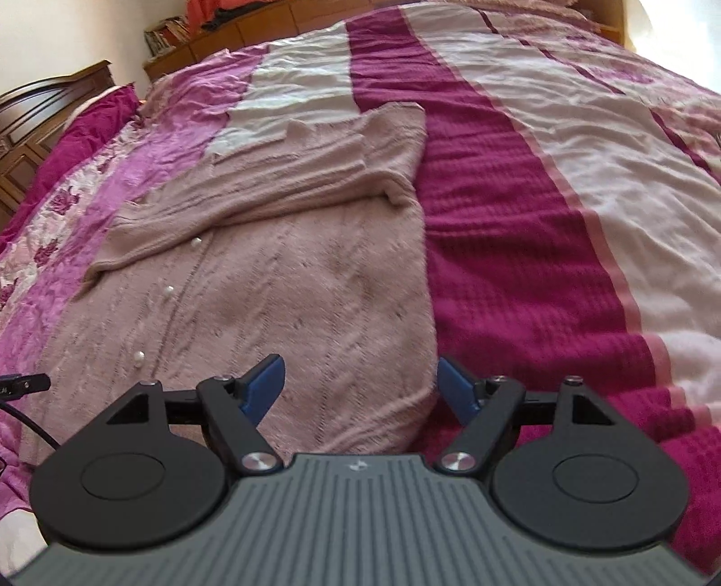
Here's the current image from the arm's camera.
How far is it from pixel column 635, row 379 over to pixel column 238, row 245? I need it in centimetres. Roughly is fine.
31 centimetres
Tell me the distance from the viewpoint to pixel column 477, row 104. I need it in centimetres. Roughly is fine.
36 centimetres
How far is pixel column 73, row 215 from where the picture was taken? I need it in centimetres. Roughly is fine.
60 centimetres
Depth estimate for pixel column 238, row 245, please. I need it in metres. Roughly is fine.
0.29 metres
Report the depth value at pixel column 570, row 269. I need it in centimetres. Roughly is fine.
19 centimetres
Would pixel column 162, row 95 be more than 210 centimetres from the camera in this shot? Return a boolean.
False
